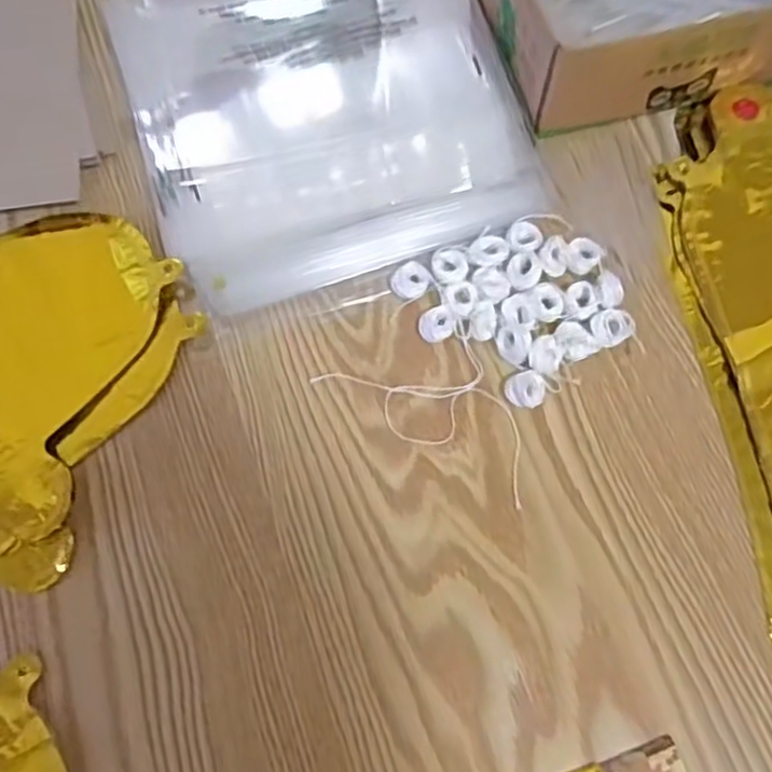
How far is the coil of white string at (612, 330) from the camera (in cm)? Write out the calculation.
Edge pixels: (589, 327), (635, 327)
Actual size ≈ 2.5 cm
Apparent size = 635 - 589 = 46 px
Focal length ≈ 730 px
Distance = focal length × actual size / apparent size = 730 × 2.5 / 46 = 39.7 cm
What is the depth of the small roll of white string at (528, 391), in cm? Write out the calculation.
Edge pixels: (503, 389), (546, 389)
Actual size ≈ 2.2 cm
Apparent size = 546 - 503 = 43 px
Distance = focal length × actual size / apparent size = 730 × 2.2 / 43 = 37.3 cm
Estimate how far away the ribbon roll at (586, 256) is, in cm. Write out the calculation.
Edge pixels: (583, 237), (583, 275)
Actual size ≈ 2.1 cm
Apparent size = 275 - 237 = 38 px
Distance = focal length × actual size / apparent size = 730 × 2.1 / 38 = 40.3 cm
